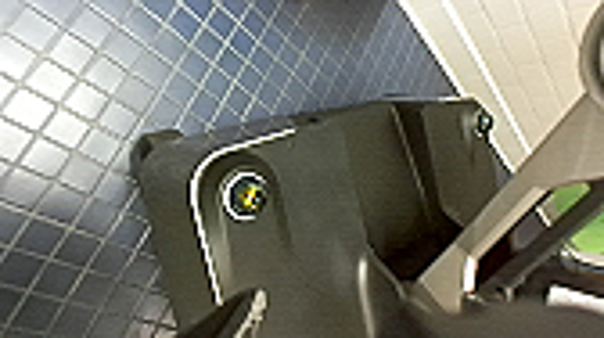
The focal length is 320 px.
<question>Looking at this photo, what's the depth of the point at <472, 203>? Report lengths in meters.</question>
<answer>0.621 meters</answer>
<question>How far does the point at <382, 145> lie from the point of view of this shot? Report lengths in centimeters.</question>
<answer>56.6 centimeters</answer>
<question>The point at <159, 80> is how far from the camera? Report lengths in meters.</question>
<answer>0.568 meters</answer>
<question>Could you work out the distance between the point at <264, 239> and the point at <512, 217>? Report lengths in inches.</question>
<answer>10.5 inches</answer>
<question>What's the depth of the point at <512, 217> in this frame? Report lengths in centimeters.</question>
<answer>33.8 centimeters</answer>
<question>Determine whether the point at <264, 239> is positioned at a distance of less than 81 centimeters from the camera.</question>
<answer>yes</answer>
